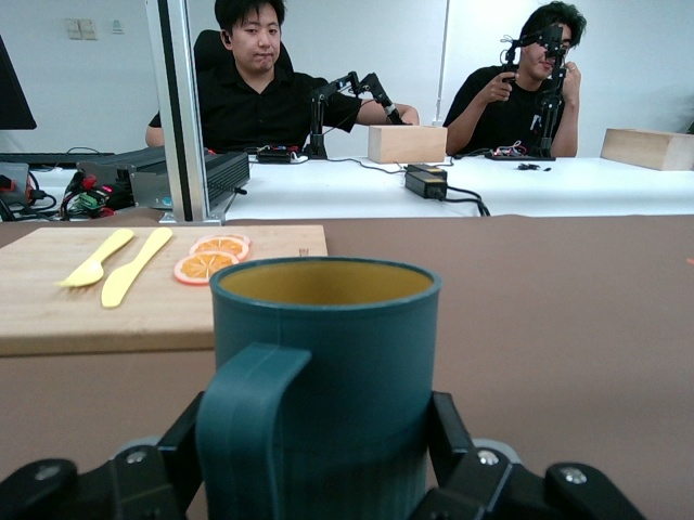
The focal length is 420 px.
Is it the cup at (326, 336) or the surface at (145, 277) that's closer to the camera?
The cup at (326, 336).
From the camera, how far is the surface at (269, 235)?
47.6 centimeters.
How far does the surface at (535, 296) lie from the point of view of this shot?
38.5 centimeters.
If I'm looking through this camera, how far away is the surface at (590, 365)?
28.8 centimeters.
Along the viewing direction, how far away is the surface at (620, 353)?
30.1 centimeters.
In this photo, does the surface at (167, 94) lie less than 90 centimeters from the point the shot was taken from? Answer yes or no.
Yes.
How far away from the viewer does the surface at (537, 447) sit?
21.9 centimeters.
